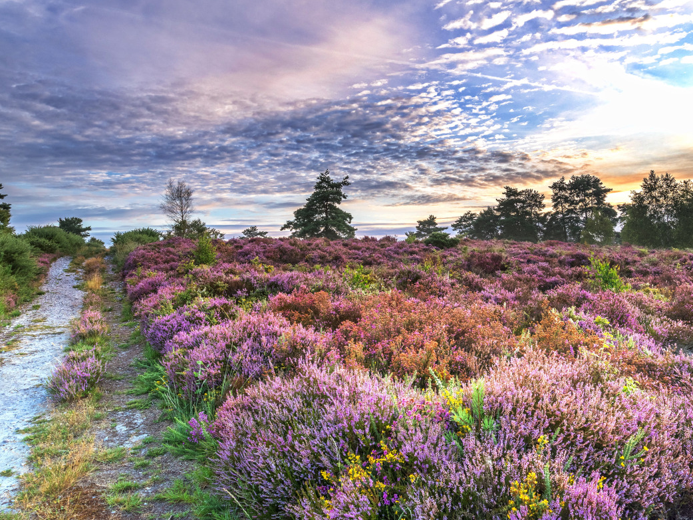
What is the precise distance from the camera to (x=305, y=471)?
363 centimetres

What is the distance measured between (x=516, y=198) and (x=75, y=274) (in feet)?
163

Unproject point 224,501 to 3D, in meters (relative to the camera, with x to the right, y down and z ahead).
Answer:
(-1.04, 2.10, 4.18)

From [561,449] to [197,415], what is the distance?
13.7ft

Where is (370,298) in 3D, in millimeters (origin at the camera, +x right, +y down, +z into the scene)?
(553, 749, 8918)

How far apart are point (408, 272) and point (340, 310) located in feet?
16.7

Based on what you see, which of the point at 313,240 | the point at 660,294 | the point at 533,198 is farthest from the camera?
the point at 533,198

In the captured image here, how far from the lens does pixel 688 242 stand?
53262mm

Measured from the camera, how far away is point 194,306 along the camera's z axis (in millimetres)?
9192

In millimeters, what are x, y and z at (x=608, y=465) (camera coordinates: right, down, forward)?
(1812, 1393, 2881)

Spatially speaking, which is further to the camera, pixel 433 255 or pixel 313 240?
pixel 313 240

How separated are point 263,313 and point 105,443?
9.01 ft

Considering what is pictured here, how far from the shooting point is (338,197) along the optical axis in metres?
39.1

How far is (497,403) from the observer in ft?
11.0

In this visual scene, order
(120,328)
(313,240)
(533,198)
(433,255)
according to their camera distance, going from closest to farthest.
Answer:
(120,328), (433,255), (313,240), (533,198)

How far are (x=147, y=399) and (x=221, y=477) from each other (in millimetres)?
3660

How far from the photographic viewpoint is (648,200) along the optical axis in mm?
58070

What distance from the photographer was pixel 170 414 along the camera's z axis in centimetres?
637

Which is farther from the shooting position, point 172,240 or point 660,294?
point 172,240

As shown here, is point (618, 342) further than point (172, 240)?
No

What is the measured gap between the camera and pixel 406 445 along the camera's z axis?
3.02m

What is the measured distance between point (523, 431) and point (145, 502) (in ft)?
12.0

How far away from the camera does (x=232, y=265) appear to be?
14.3 metres
